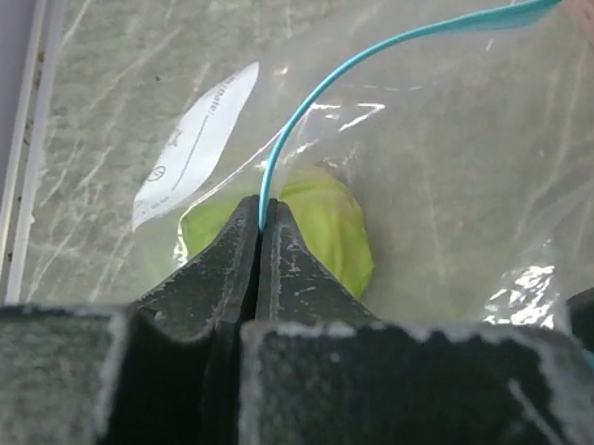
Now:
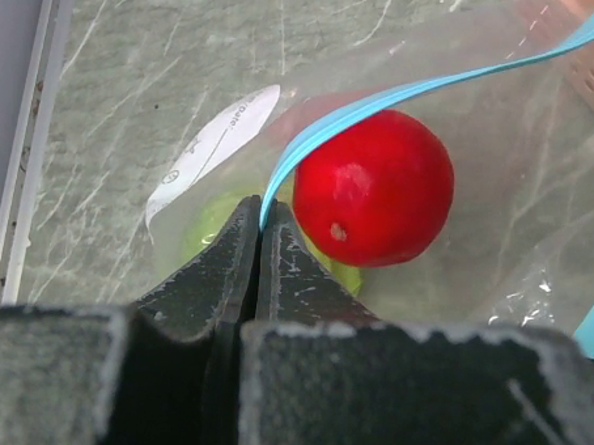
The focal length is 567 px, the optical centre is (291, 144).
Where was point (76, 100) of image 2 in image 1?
[76, 72]
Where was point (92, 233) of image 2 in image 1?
[94, 210]
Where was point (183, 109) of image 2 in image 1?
[185, 81]
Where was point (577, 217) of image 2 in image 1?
out of view
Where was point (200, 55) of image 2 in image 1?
[202, 24]
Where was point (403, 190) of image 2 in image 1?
moved
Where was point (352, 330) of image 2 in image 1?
on the gripper
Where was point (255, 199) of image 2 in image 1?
on the gripper
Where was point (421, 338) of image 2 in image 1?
on the gripper
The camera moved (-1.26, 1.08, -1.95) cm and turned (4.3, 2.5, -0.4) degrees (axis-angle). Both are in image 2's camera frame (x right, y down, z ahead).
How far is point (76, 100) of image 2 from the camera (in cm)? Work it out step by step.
Match in image 1: (76, 72)
Lens distortion: small
With the camera's turn undone = (76, 72) rotated by (-4.3, -2.5, 0.4) degrees = (49, 112)
Parallax in x = 49 − 76 = -27 px
Pixels from centre = 49 − 291 = -242 px
Depth = (focal length × move right − pixels from centre × move ahead) ÷ parallax = (567 × (-1.26) − (-242) × (-1.95)) ÷ (-27) = (-714.42 − 471.9) ÷ (-27) = -1186.32 ÷ (-27) = 43.9 cm
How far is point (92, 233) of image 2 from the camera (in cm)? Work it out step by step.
Match in image 1: (94, 210)
Lens distortion: small
With the camera's turn undone = (94, 210) rotated by (-4.3, -2.5, 0.4) degrees = (63, 254)
Parallax in x = 63 − 92 = -29 px
Pixels from centre = 63 − 291 = -228 px
Depth = (focal length × move right − pixels from centre × move ahead) ÷ parallax = (567 × (-1.26) − (-228) × (-1.95)) ÷ (-29) = (-714.42 − 444.6) ÷ (-29) = -1159.02 ÷ (-29) = 40.0 cm
